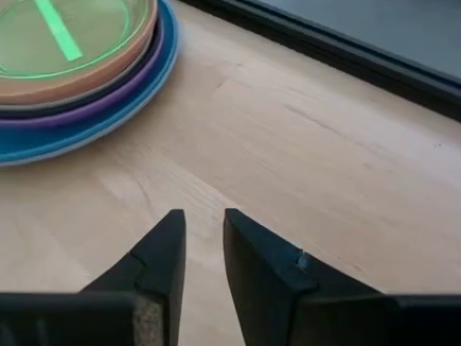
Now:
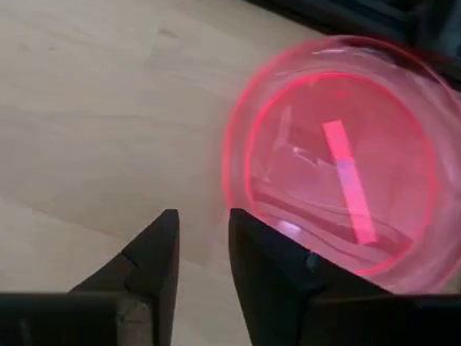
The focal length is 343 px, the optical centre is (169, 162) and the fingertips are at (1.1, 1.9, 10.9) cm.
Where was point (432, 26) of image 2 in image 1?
out of view
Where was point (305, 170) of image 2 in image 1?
out of view
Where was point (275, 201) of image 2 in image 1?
out of view
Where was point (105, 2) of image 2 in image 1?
[437, 151]
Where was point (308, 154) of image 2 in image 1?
out of view
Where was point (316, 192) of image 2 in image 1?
out of view
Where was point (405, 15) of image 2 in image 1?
out of view
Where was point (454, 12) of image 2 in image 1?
out of view
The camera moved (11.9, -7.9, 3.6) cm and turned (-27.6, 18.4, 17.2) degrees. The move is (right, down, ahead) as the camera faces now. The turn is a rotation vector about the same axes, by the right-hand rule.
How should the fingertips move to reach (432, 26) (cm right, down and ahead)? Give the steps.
Match in image 1: out of view, so can't triangulate
Depth ≈ 18.9 cm
Right of the camera ≈ 14.7 cm
Down from the camera ≈ -7.6 cm
From the fingertips = (right, down, depth) − fingertips = (14.7, -7.6, 18.9) − (1.1, 1.9, 10.9) = (13.6, -9.5, 8.0) cm
Would closing now pinch that exact spot? no
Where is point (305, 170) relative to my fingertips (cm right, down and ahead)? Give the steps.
Match in image 1: out of view, so can't triangulate
Depth ≈ 19.2 cm
Right of the camera = (x − centre x) × depth / focal length = (305 − 169) × 19.2 / 343 = 7.6 cm
Down from the camera = (y − centre y) × depth / focal length = (170 − 162) × 19.2 / 343 = 0.4 cm
From the fingertips = (right, down, depth) − fingertips = (7.6, 0.4, 19.2) − (1.1, 1.9, 10.9) = (6.5, -1.5, 8.3) cm
Would closing now pinch that exact spot? no
